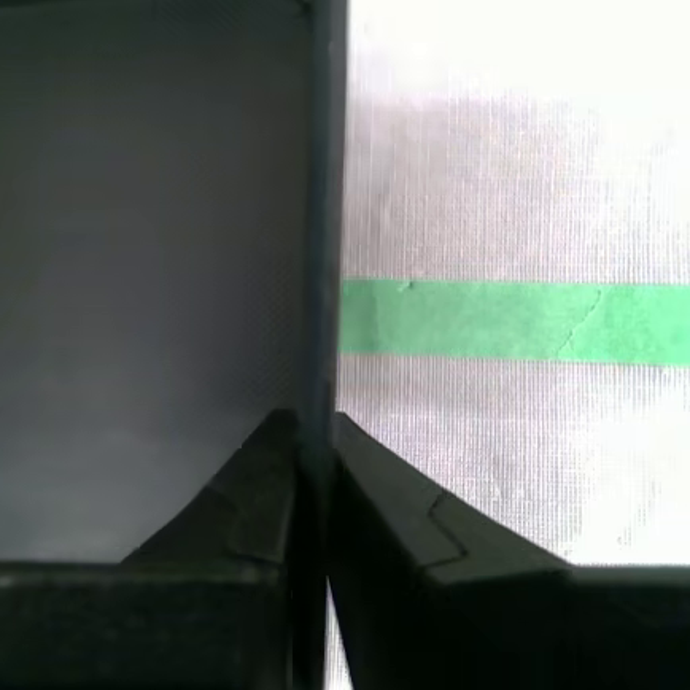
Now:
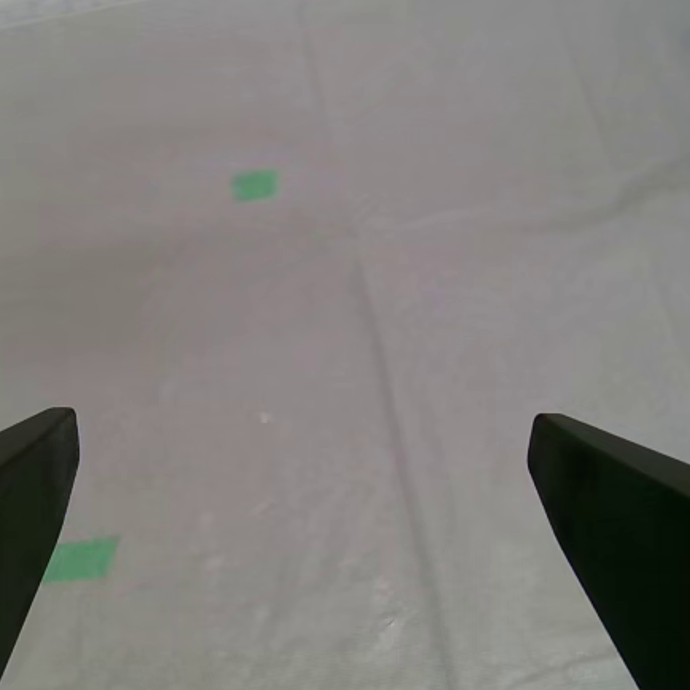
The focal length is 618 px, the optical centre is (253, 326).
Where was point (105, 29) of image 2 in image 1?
out of view
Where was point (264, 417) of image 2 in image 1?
out of view
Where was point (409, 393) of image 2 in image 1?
out of view
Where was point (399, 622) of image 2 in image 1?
out of view
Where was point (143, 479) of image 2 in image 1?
out of view
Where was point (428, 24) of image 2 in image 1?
out of view
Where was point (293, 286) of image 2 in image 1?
out of view
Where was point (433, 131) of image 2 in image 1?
out of view
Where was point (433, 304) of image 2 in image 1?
out of view
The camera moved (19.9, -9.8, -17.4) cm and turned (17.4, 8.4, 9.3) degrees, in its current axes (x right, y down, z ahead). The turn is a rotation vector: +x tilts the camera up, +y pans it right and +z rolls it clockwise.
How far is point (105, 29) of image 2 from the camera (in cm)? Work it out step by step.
Match in image 1: out of view, so can't triangulate
Estimated depth ≈ 44.5 cm
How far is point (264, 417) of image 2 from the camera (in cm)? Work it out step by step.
Match in image 1: out of view, so can't triangulate
Estimated depth ≈ 34.8 cm
